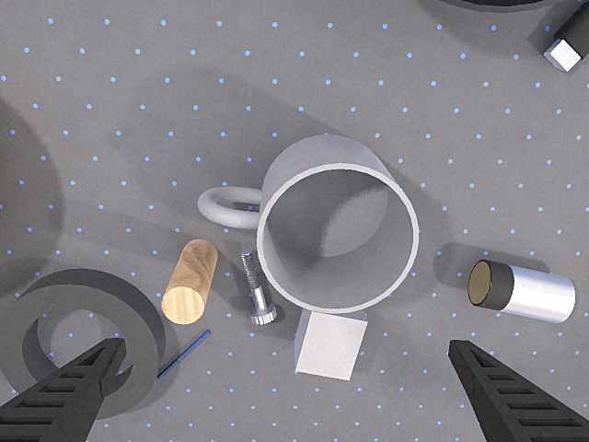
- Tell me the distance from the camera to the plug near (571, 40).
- 31.0 centimeters.
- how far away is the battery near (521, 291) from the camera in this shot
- 34.9 centimeters.
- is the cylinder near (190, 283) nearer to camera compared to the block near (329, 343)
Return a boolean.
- True
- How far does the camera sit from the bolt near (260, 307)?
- 36.8 centimeters.
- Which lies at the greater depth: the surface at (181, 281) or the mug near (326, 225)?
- The mug near (326, 225).
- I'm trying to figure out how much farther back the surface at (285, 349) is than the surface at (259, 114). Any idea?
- 6.2 centimeters.
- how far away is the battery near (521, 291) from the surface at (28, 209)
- 33.5 centimeters.
